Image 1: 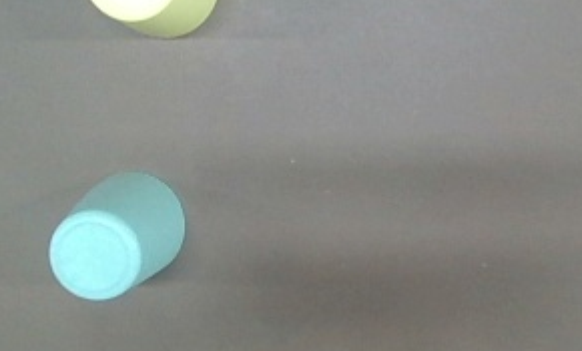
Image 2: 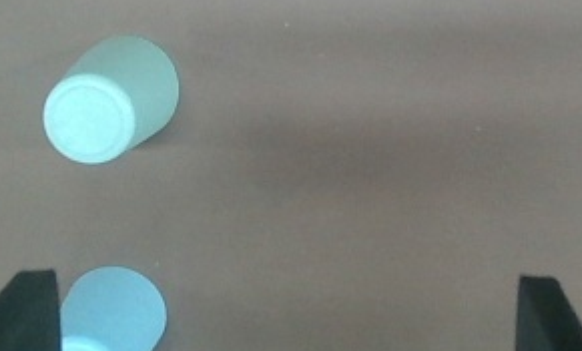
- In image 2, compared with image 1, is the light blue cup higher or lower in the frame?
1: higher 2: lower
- 1: higher
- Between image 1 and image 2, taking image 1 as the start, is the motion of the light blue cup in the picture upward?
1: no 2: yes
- 2: yes
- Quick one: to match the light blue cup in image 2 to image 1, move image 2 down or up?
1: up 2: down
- 2: down
